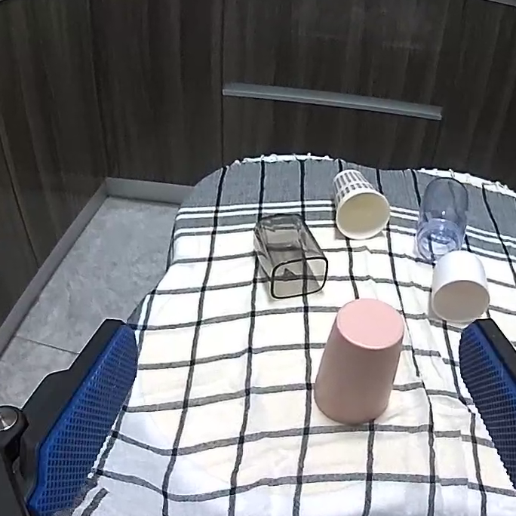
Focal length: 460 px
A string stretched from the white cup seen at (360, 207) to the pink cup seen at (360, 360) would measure 29 cm.
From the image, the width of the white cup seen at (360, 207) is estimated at 7 cm.
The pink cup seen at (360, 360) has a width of 6 cm.
